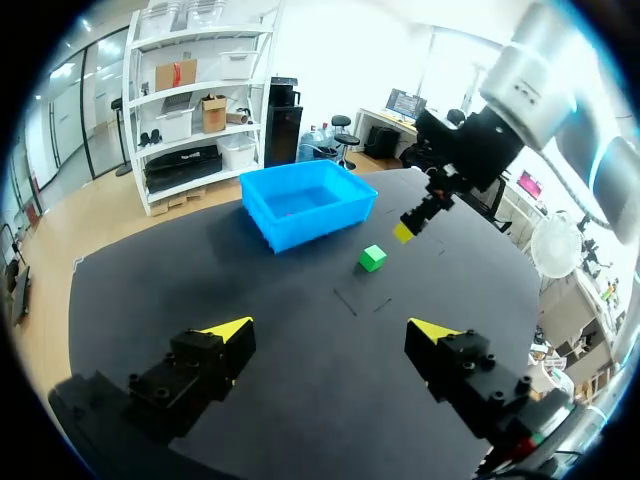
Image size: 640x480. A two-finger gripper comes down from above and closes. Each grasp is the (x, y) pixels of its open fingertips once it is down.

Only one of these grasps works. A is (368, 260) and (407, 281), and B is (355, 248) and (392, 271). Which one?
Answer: B

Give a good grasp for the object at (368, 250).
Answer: [[357, 250], [384, 274]]

